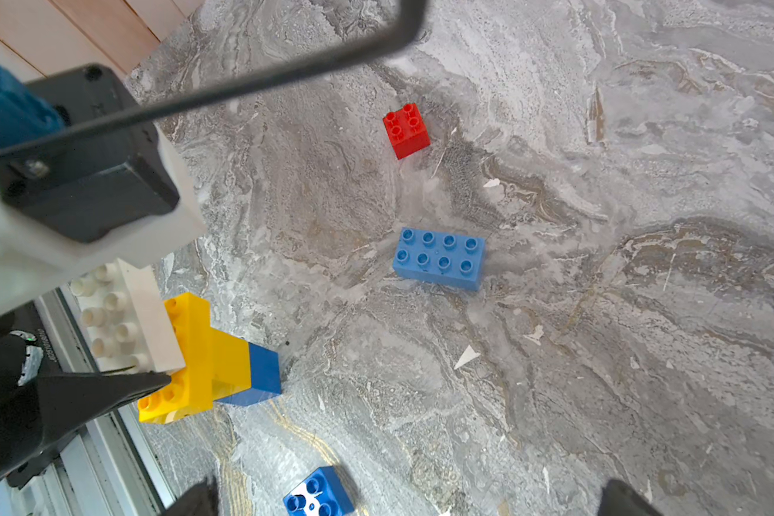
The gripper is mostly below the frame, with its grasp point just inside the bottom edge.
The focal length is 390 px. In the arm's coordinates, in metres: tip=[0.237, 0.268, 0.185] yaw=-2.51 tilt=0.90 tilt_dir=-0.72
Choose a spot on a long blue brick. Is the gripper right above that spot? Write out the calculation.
Long blue brick: pixel (440, 258)
Spot straight below the gripper: (484, 482)
Offset right in the image ≈ -0.021 m
Offset up in the image ≈ 0.138 m
Image right, in the arm's axes = (cos(yaw), sin(yaw)) = (cos(-2.51), sin(-2.51)) = (-0.807, -0.590)
Image up, in the arm's axes = (-sin(yaw), cos(yaw)) = (0.590, -0.807)
Move = offset right × image right + offset up × image up = -0.021 × (-0.807, -0.590) + 0.138 × (0.590, -0.807) = (0.098, -0.099) m
Target = tip + move = (0.237, 0.268) + (0.098, -0.099) = (0.335, 0.169) m
Length of the move = √(0.098² + (-0.099)²) = 0.139 m
Lined up (within 0.02 m)? 0.139 ≥ 0.02, so no
